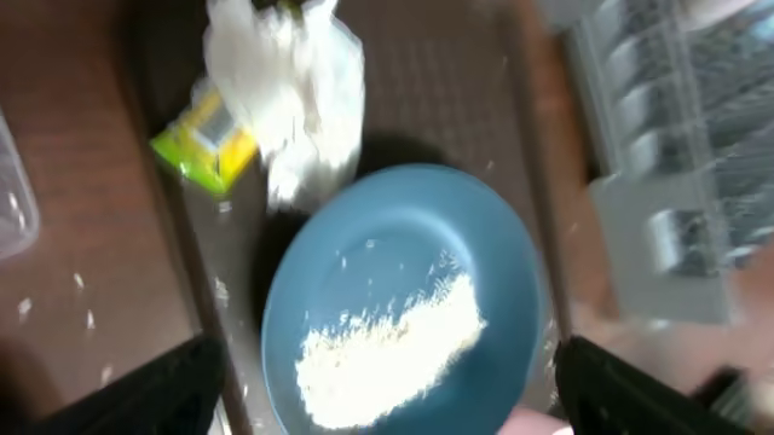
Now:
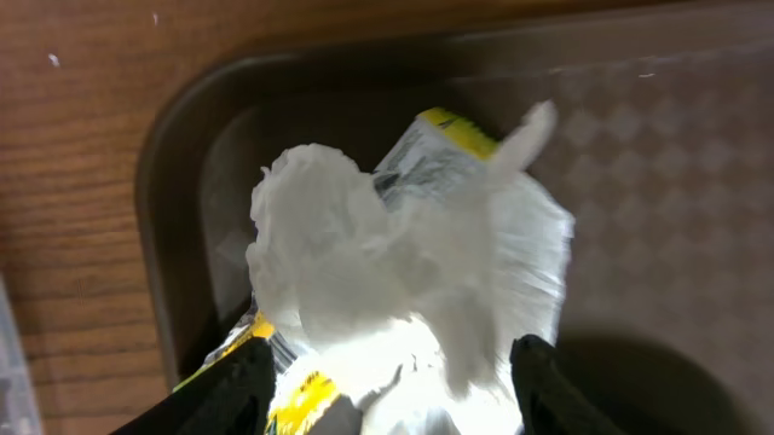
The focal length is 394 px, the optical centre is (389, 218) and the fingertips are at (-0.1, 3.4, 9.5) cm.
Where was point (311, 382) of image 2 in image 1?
[238, 140]
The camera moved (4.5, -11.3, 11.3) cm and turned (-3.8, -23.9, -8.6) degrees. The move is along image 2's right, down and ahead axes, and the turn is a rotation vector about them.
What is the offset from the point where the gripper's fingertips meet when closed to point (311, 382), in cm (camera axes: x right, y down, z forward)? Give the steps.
Match in image 1: (238, 140)
Lens distortion: small
Without the rotation = (238, 140) rotated by (3.8, 23.9, 8.6) degrees = (422, 109)
Shift in y = 109 − 382 = -273 px
Pixels from centre = 109 − 218 = -109 px
Depth = (focal length × move down − pixels from centre × move ahead) ÷ shift = (394 × (-11.3) − (-109) × 11.3) ÷ (-273) = (-4452.2 − (-1231.7)) ÷ (-273) = -3220.5 ÷ (-273) = 11.8 cm
Right of the camera = (x − centre x) × depth ÷ focal length = (311 − 389) × 11.8 ÷ 394 = -2.3 cm
Down from the camera = (y − centre y) × depth ÷ focal length = (382 − 218) × 11.8 ÷ 394 = 4.9 cm
From the fingertips = (right, down, depth) − fingertips = (-2.3, 4.9, 11.8) − (-0.1, 3.4, 9.5) = (-2.2, 1.5, 2.3) cm
Would closing now pinch that exact spot? no
